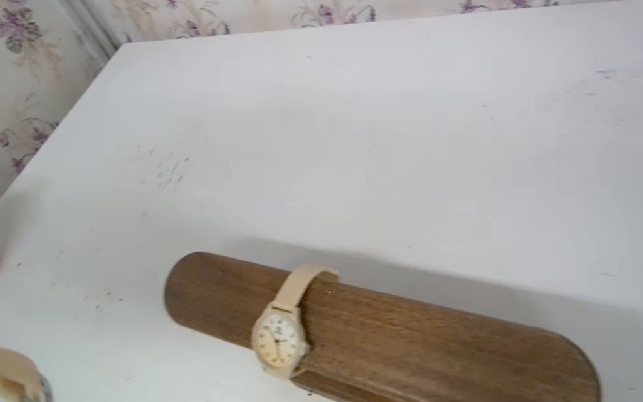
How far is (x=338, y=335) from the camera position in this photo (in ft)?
0.785

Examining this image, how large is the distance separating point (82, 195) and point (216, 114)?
0.193m

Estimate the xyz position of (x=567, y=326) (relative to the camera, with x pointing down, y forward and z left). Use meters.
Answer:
(0.077, 0.286, -0.161)

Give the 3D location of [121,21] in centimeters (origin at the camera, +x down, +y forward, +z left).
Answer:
(-27.9, 76.6, 33.8)

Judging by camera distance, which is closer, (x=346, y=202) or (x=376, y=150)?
(x=346, y=202)

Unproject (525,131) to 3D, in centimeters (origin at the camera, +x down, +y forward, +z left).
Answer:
(-5.4, 39.8, -17.8)

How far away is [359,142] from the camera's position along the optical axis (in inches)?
17.82

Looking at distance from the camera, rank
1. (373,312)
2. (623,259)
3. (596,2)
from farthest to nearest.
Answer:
1. (596,2)
2. (623,259)
3. (373,312)

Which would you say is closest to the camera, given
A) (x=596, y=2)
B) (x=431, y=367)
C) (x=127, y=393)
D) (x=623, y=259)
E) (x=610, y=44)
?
(x=431, y=367)

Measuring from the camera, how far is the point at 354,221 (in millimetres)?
393

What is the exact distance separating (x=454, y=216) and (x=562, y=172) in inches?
3.51

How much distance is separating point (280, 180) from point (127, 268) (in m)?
0.180

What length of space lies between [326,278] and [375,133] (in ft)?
0.712

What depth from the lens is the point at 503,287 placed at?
1.035ft

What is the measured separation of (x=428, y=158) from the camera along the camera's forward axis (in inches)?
16.22

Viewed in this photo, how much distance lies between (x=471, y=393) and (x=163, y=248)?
0.339 meters

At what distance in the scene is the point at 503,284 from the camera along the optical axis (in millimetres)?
316

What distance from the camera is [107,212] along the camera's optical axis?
0.511 meters

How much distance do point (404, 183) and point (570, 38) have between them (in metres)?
0.218

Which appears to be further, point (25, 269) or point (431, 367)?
point (25, 269)

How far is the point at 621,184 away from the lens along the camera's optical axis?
33.9 centimetres

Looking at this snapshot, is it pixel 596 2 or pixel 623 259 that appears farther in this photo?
pixel 596 2

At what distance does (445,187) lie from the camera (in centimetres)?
38.5
